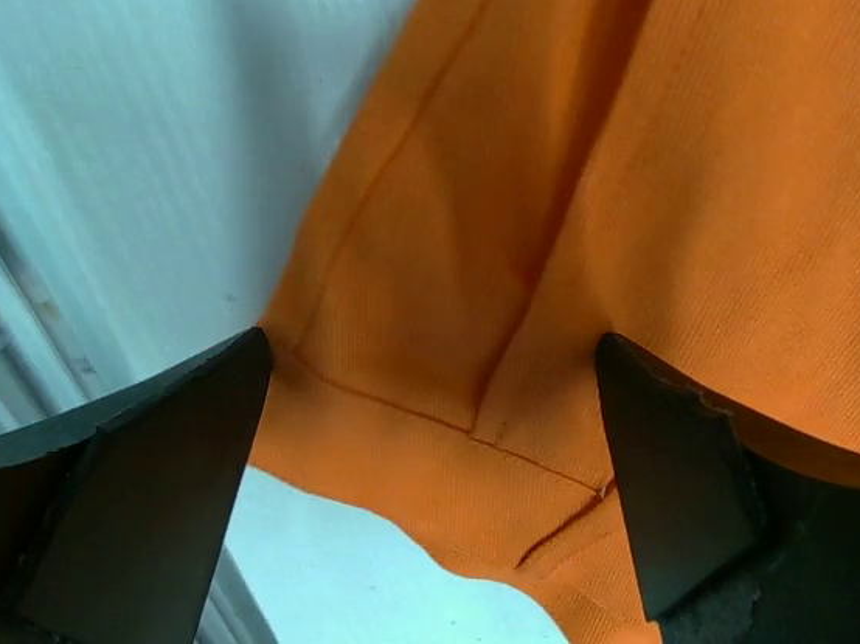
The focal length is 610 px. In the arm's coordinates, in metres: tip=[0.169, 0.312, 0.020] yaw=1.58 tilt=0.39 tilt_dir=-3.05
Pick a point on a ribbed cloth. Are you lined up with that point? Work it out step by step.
Ribbed cloth: pixel (658, 123)
Spot straight below the gripper: (431, 348)
Offset right in the picture ≈ 0.047 m
Offset up in the picture ≈ 0.057 m
Picture right, in the arm's axes = (cos(yaw), sin(yaw)) = (cos(1.58), sin(1.58)) = (-0.009, 1.000)
Picture up, in the arm's axes = (-sin(yaw), cos(yaw)) = (-1.000, -0.009)
Move = offset right × picture right + offset up × picture up = 0.047 × (-0.009, 1.000) + 0.057 × (-1.000, -0.009) = (-0.057, 0.046) m
New position = tip + move = (0.169, 0.312) + (-0.057, 0.046) = (0.112, 0.358) m
Length of the move = √((-0.057)² + 0.046²) = 0.073 m
Lined up (within 0.02 m)? 0.073 ≥ 0.02, so no
